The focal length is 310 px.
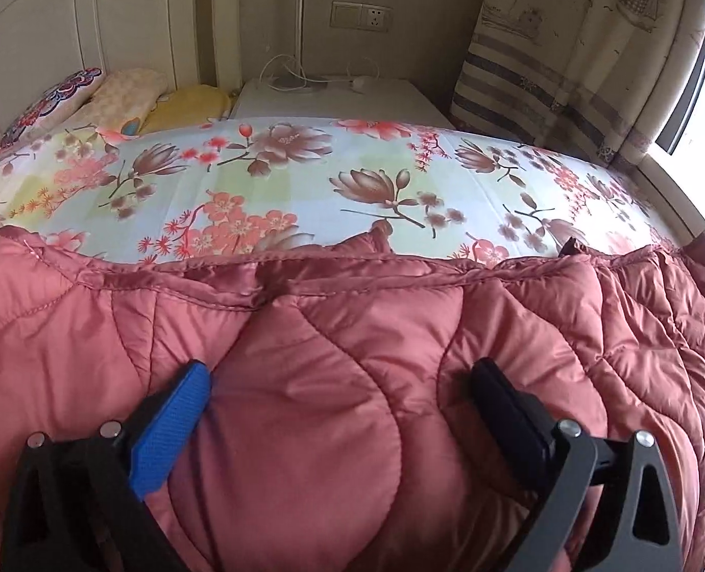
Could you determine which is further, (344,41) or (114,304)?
(344,41)

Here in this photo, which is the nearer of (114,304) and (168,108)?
(114,304)

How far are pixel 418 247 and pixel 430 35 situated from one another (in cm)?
91.4

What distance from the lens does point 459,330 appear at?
11.9cm

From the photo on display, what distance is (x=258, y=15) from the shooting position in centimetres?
59.0

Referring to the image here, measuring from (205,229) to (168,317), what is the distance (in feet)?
0.285

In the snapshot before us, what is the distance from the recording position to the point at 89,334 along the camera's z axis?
0.099 meters

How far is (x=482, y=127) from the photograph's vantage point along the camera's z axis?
65.3 centimetres

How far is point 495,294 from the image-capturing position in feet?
0.412

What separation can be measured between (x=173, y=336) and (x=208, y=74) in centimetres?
90.8

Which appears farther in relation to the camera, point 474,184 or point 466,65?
point 466,65

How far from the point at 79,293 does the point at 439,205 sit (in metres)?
0.235

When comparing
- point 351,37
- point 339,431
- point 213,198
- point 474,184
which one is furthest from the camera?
point 351,37

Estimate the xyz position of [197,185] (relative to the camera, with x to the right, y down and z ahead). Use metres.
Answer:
(-0.116, -0.075, 0.208)

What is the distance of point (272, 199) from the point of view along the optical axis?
206mm

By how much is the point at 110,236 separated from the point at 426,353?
213 millimetres

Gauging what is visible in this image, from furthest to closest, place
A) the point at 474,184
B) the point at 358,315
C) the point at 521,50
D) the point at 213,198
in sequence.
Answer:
the point at 521,50
the point at 474,184
the point at 213,198
the point at 358,315

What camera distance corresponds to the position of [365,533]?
0.077 m

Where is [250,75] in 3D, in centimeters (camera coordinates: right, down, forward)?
(-29.0, -61.1, 73.0)

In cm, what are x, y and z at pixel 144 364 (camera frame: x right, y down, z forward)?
(-8.1, 3.2, 10.1)

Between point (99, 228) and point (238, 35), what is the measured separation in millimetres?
774

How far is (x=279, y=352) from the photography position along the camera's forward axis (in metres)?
0.110

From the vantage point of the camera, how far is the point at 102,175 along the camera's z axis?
208mm
